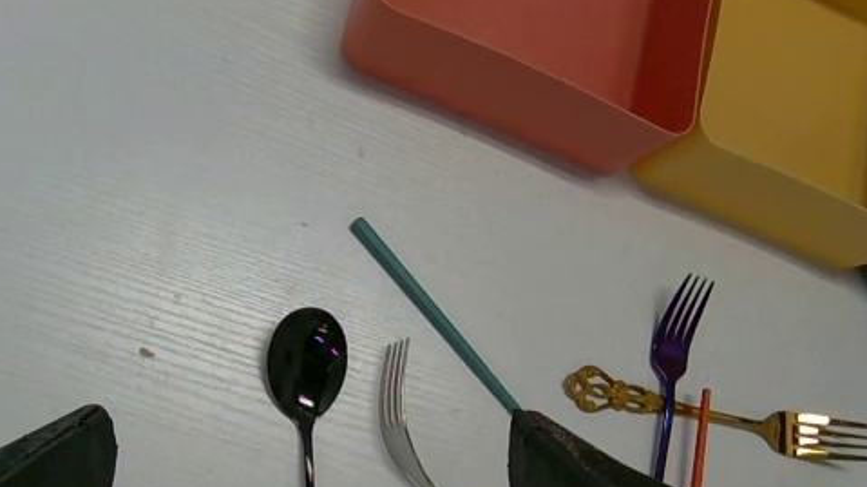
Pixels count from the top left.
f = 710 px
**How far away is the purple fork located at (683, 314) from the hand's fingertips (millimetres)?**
roughly 339 mm

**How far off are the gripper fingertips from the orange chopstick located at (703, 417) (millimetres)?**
roughly 338 mm

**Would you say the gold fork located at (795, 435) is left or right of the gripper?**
right

